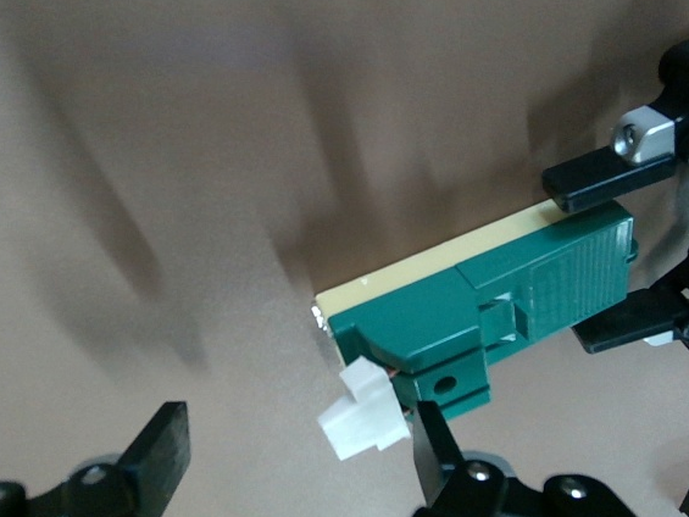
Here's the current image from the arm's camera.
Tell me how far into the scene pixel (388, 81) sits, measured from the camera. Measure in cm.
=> 15.1
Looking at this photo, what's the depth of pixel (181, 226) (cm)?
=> 15.6
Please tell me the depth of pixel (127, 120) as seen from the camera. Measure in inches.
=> 5.3
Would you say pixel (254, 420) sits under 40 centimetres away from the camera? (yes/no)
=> Yes
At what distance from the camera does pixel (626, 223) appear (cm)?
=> 17.7
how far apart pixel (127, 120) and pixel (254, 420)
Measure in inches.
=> 5.5
